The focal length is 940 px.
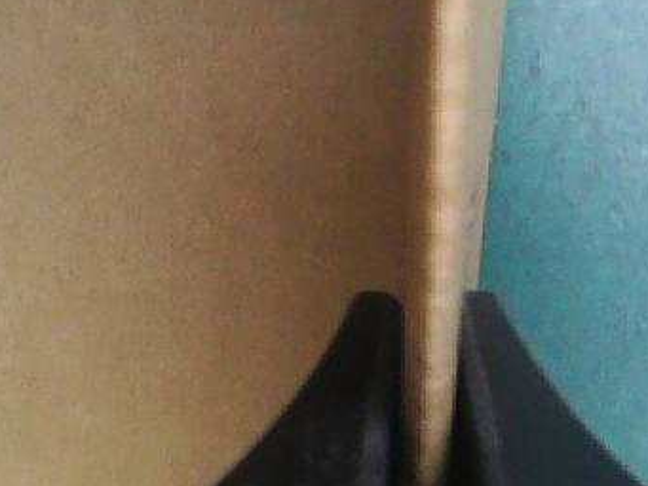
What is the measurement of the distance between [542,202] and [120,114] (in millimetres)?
94

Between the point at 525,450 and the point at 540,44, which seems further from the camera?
the point at 540,44

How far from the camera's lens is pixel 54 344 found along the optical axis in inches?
8.64

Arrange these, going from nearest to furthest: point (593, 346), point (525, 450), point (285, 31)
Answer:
point (525, 450) < point (285, 31) < point (593, 346)

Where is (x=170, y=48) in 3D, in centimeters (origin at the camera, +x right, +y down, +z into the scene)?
(-3.1, -4.0, 19.1)

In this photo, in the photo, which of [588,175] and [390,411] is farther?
[588,175]

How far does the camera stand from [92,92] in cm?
19.7

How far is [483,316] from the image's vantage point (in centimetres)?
11.2

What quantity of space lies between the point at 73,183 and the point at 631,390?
131 millimetres

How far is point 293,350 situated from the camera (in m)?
0.21

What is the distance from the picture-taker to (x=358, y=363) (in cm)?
10.0

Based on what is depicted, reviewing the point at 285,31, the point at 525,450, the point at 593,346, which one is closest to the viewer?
the point at 525,450

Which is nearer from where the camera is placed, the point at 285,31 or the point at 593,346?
the point at 285,31

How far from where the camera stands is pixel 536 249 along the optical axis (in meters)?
0.21

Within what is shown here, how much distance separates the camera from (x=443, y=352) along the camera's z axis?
97 millimetres

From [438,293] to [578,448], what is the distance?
20mm

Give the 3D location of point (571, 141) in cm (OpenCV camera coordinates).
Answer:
(5.6, -2.3, 20.7)

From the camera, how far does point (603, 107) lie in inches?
8.07

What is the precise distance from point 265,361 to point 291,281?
1.9 cm

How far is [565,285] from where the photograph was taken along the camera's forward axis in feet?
0.70

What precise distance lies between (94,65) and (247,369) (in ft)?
0.24

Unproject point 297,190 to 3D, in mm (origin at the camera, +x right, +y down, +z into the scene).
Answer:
(-6, -11, 196)
